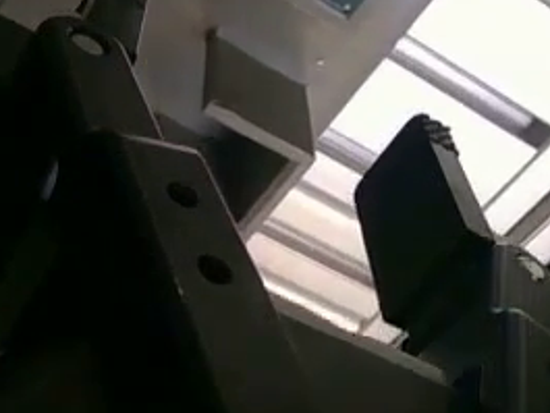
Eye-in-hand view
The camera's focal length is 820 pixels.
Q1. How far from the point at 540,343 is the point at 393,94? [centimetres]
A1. roughly 16.4cm

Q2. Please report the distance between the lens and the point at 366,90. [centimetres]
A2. roughly 25.4cm

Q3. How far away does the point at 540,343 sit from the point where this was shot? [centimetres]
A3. roughly 10.0cm

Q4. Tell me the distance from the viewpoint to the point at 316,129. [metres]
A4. roughly 0.255m

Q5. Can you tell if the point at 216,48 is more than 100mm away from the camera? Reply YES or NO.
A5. YES

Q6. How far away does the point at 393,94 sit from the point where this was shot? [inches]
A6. roughly 10.1in

